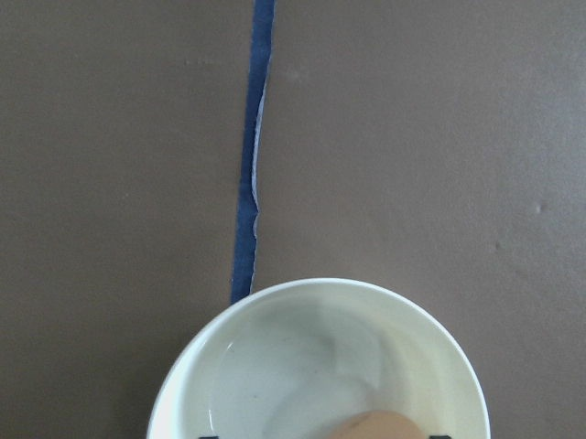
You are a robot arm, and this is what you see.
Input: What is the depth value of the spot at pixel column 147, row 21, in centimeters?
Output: 19.4 centimeters
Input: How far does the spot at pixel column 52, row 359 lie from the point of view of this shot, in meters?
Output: 0.186 meters
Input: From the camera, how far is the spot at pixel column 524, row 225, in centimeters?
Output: 20.9 centimeters
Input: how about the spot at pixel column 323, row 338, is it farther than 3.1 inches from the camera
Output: yes
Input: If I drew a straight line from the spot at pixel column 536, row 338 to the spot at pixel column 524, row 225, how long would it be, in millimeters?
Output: 56 millimeters
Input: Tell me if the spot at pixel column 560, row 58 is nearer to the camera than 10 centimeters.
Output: no
